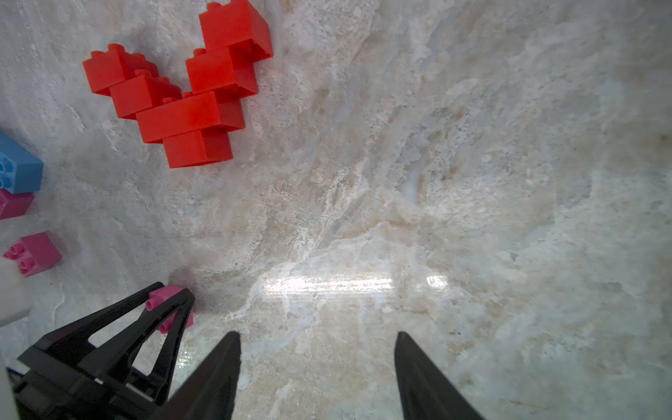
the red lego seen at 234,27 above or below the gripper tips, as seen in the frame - above
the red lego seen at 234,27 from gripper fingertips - 16 centimetres
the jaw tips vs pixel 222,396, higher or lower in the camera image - higher
